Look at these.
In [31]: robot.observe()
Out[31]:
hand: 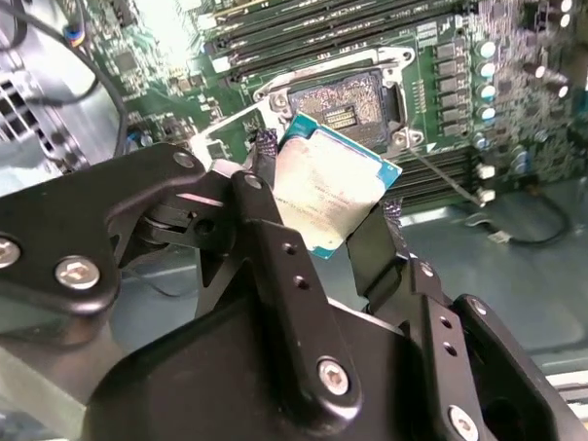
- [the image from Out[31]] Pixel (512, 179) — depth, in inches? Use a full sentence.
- The picture puts pixel (512, 179) at a depth of 11.1 in.
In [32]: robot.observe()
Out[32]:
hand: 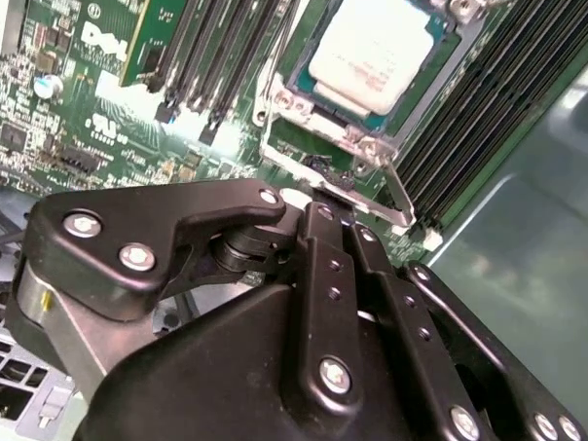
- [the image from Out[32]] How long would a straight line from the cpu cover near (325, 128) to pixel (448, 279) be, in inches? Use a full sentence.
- As the crow flies, the cpu cover near (325, 128) to pixel (448, 279) is 4.0 in.
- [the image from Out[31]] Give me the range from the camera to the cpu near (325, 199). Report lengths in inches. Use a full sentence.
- The cpu near (325, 199) sits 5.8 in from the camera.
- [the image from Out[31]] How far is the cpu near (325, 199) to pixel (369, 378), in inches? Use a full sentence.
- A straight line from the cpu near (325, 199) to pixel (369, 378) would be 3.3 in long.
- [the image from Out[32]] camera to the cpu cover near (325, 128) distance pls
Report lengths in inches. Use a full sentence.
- The distance between the lens and the cpu cover near (325, 128) is 7.1 in.
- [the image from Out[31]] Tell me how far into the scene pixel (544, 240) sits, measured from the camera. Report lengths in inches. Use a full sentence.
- Pixel (544, 240) is at a depth of 9.5 in.
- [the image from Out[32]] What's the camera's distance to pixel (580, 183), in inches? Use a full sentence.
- The depth of pixel (580, 183) is 6.1 in.
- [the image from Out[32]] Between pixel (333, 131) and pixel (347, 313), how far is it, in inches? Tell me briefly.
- Straight-line distance, pixel (347, 313) to pixel (333, 131): 4.7 in.
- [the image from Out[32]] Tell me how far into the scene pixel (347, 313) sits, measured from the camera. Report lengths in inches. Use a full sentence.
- In camera coordinates, pixel (347, 313) has a depth of 3.1 in.
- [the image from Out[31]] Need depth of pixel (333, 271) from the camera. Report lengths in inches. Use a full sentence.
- The camera is separated from pixel (333, 271) by 11.1 in.
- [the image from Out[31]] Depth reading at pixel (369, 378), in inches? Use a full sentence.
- Along the camera's viewing axis, pixel (369, 378) is 2.9 in out.
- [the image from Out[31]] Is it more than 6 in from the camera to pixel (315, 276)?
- Nope.
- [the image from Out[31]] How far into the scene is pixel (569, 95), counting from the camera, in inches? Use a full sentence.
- From the lens, pixel (569, 95) is about 9.6 in away.
